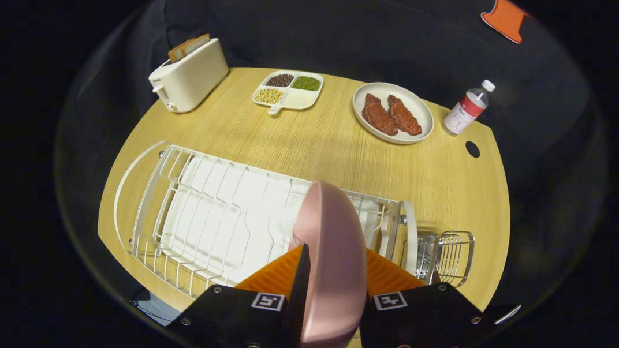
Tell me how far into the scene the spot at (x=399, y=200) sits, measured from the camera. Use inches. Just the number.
11.6
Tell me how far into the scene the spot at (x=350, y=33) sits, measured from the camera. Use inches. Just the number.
13.0
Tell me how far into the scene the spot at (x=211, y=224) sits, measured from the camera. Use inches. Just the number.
10.7
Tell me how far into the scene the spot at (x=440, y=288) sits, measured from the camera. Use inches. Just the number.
2.2
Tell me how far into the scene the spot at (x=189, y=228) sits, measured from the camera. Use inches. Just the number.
10.5
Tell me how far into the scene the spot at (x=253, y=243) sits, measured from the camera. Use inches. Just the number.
10.3
